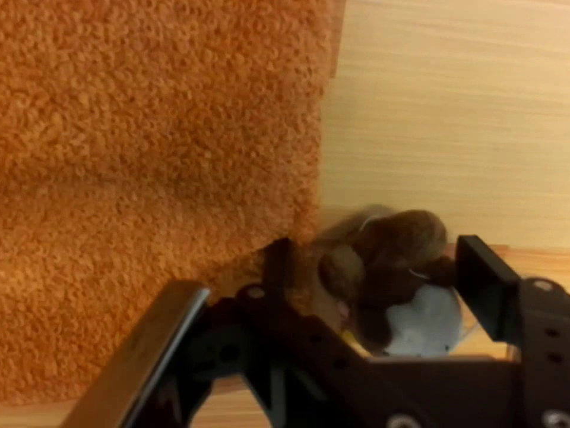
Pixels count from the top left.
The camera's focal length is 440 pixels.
Prompt: Estimate the distance from the camera to pixel column 439, row 76. Reply in plain English.
Response: 148 mm, roughly.

Prompt: Am I right that pixel column 70, row 225 is closer to the camera than pixel column 330, row 361, or not?
Response: Nope

Prompt: What's the range from the camera to pixel column 499, row 123? Reply in plain English.
Response: Maybe 156 mm.

Prompt: Estimate the camera's range to pixel column 115, row 134. Reply in plain English.
Response: Approximately 135 mm.

Prompt: Work out which of pixel column 164, row 59 and pixel column 414, row 147 is closer to the camera. Reply in plain English.
Response: Pixel column 164, row 59, by the look of it.

